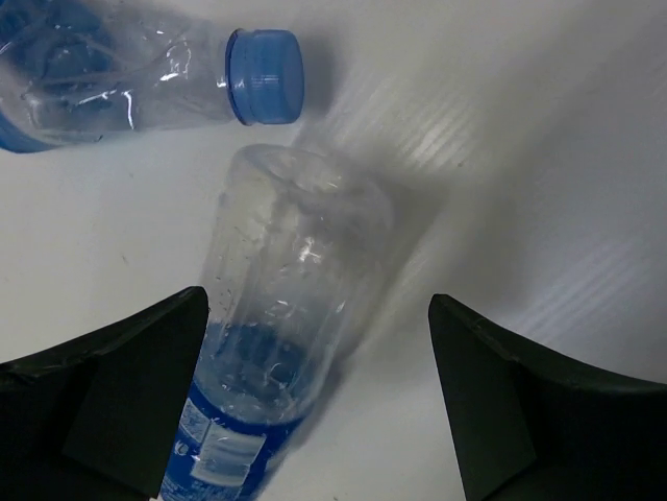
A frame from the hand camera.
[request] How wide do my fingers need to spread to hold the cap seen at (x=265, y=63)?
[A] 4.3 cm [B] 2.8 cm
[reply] B
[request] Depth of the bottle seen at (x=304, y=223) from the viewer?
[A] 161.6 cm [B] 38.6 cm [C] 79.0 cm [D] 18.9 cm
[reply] D
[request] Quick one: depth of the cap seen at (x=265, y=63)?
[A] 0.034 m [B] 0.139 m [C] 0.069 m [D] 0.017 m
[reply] B
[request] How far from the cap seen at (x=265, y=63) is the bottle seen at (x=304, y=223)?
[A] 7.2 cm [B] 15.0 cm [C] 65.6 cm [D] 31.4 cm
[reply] A
